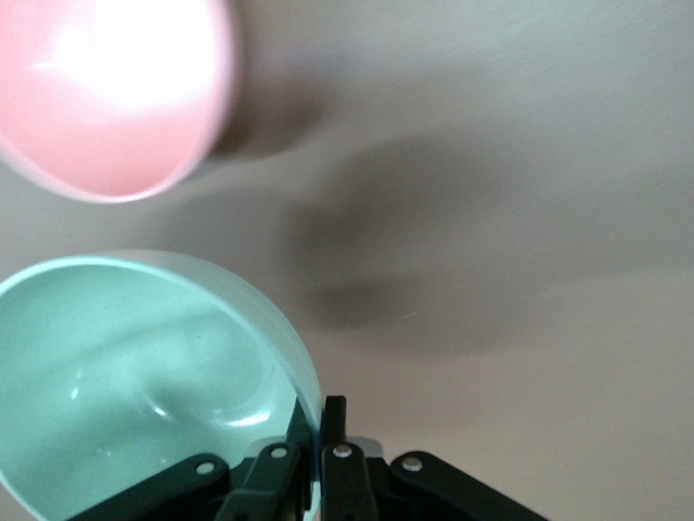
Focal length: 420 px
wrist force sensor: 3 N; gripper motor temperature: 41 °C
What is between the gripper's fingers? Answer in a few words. the rim of the green bowl
How far back from the lens is the surface at 493,110 (millimeters)? About 205 mm.
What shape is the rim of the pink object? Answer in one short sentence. Its rim is round.
Work out how far the green bowl at 142,380 is from the camera's viewpoint. (Unit: millimeters) About 195 mm.
When you look at this picture and think about how far things are from the camera, which would you say is nearer, the surface at 557,80 or the surface at 299,344? The surface at 299,344.
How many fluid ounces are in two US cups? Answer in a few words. 16 fluid ounces
I want to know how far the surface at 630,452 is from the camera. (Unit: millimeters) About 279 mm.
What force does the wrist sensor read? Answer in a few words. 3 N
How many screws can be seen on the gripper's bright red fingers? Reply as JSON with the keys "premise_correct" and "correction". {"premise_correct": false, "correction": "The gripper's fingers are black, not bright red."}
